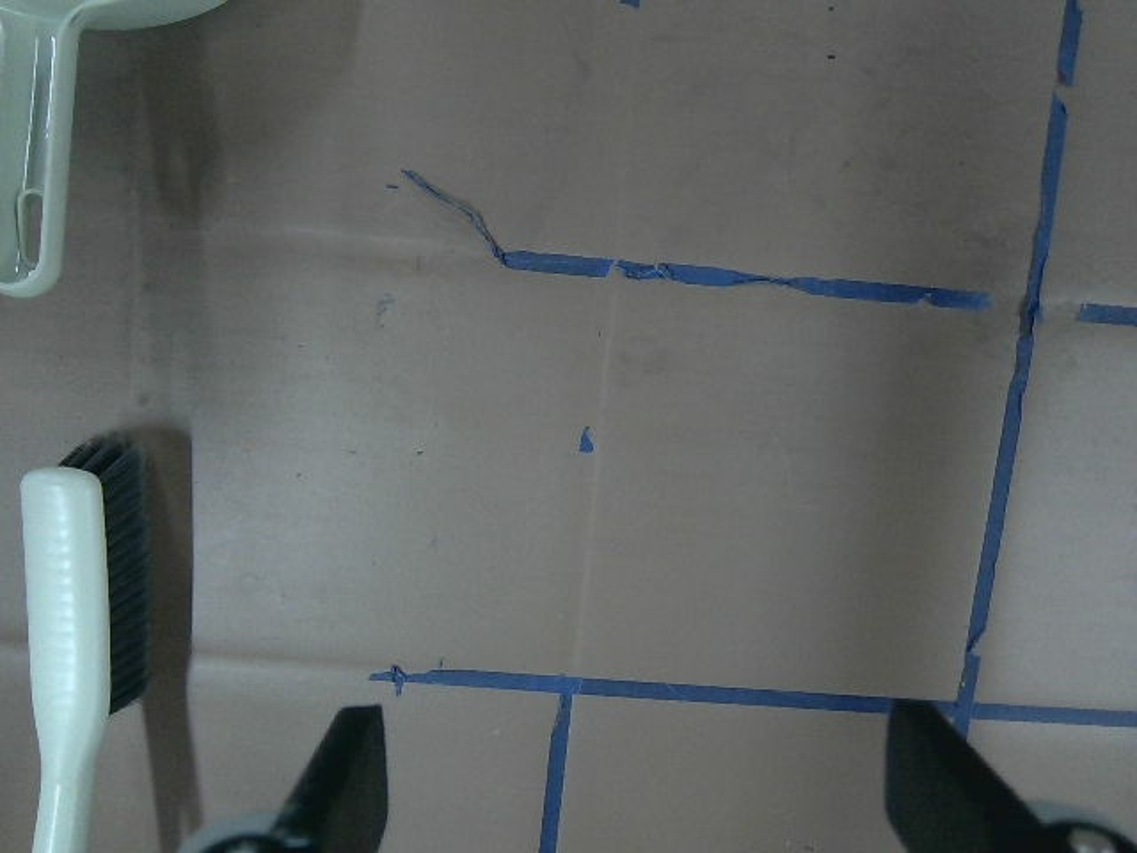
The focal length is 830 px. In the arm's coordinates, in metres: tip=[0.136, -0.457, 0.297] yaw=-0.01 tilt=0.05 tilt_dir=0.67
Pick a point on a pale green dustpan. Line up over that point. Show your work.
Pale green dustpan: at (41, 31)
Going straight down, the gripper lands at: (572, 488)
Offset right in the image ≈ -0.232 m
Offset up in the image ≈ 0.224 m
Image right, in the arm's axes = (cos(yaw), sin(yaw)) = (cos(-0.01), sin(-0.01)) = (1.000, -0.010)
Image up, in the arm's axes = (-sin(yaw), cos(yaw)) = (0.010, 1.000)
Move = offset right × image right + offset up × image up = -0.232 × (1.000, -0.010) + 0.224 × (0.010, 1.000) = (-0.230, 0.226) m
New position = tip + move = (0.136, -0.457) + (-0.230, 0.226) = (-0.094, -0.231) m
Distance to move = √((-0.230)² + 0.226²) = 0.322 m
Lined up already (within 0.02 m)? 0.322 ≥ 0.02, so no
